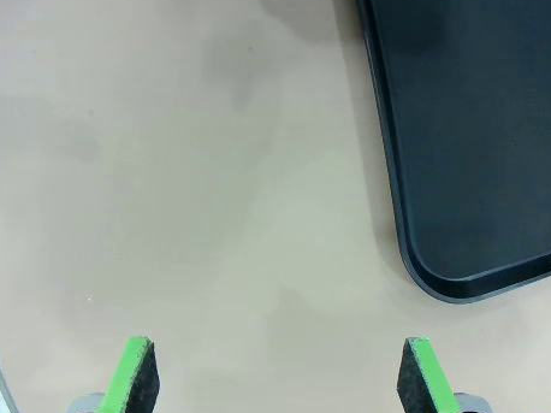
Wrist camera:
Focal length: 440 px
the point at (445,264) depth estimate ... 308 millimetres.
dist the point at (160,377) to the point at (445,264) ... 229 millimetres.
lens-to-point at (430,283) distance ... 300 millimetres.
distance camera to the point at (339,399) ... 314 millimetres.
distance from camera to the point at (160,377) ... 297 millimetres.
